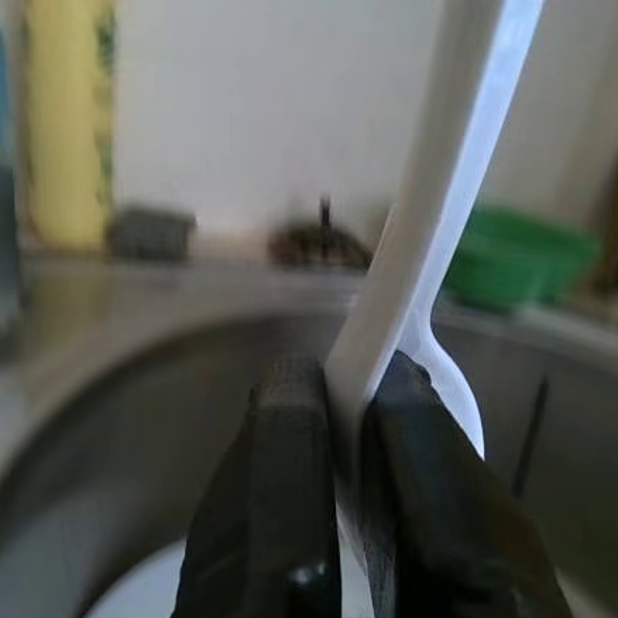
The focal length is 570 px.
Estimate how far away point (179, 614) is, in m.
0.06
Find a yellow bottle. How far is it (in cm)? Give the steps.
Location: (68, 34)
Endpoints: (26, 124), (112, 124)
Size in the image = 112 - 26 = 86 px
True size ~ 4.7 cm
Distance from the camera = focal length * true size / size in the image = 570 * 4.7 / 86 = 31.2 cm
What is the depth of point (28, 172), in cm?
33.1
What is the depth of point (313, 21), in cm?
36.7
